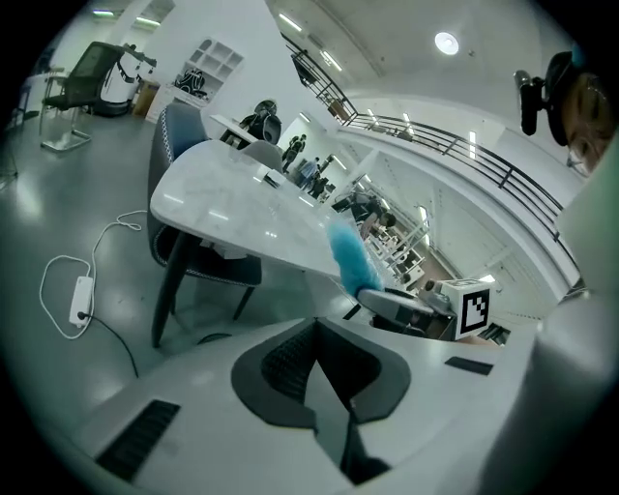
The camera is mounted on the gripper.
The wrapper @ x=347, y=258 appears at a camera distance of 18.7 centimetres.
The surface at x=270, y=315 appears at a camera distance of 93.5 centimetres.
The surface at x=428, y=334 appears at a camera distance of 14.7 centimetres.
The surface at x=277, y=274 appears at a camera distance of 129.1 centimetres.
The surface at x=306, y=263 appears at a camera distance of 28.5 centimetres.
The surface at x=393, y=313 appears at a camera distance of 16.1 centimetres.
